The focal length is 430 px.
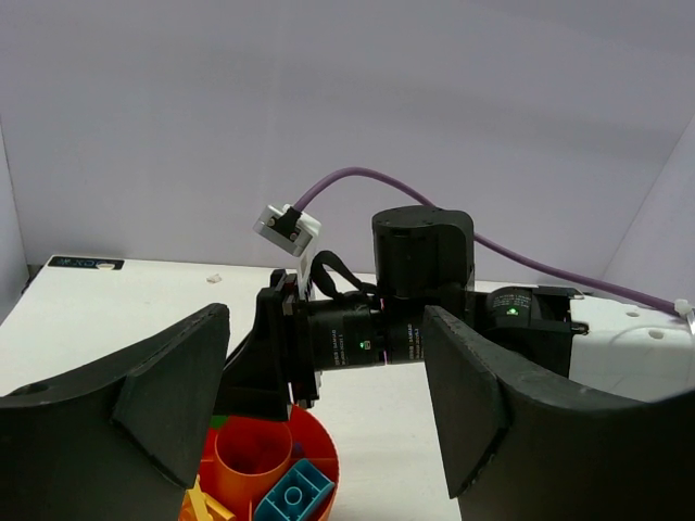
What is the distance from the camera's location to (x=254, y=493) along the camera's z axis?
32.0cm

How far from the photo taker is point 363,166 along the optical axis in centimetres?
76.0

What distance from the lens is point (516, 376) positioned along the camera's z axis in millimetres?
83

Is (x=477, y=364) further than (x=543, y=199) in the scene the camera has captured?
No

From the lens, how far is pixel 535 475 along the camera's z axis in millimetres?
64

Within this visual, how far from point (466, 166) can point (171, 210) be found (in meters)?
0.539

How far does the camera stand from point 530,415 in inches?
2.50

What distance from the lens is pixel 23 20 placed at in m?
0.555

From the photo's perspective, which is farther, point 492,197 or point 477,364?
point 492,197

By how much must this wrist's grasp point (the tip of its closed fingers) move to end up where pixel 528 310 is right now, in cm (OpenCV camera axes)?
(13.3, 1.5, 13.8)

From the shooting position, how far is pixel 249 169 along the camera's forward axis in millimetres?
717

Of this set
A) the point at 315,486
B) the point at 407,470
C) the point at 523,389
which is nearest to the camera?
the point at 523,389

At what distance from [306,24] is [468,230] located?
19.47 inches

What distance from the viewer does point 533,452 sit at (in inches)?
2.47

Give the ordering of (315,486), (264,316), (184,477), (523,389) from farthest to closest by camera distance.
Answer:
(315,486) > (264,316) > (184,477) > (523,389)

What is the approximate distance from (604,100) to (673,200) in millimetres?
271

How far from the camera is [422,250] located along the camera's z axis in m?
0.275

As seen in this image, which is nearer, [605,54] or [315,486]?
[315,486]

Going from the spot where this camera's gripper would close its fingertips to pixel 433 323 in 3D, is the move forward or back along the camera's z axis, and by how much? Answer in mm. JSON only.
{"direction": "back", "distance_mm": 20}

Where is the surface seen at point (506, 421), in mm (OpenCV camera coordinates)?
(29, 27, 73)

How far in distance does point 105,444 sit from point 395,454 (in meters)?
0.481

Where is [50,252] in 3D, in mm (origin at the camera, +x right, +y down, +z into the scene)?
(-494, -21, 722)

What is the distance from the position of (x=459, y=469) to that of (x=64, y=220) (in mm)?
779

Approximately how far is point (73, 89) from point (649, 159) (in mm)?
1059

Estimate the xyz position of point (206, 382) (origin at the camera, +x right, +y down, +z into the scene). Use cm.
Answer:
(-3.9, 3.5, 12.7)

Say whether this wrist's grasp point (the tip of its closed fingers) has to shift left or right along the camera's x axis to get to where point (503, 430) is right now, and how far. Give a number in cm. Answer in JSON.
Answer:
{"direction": "right", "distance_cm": 3.4}

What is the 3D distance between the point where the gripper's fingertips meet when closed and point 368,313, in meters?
0.161
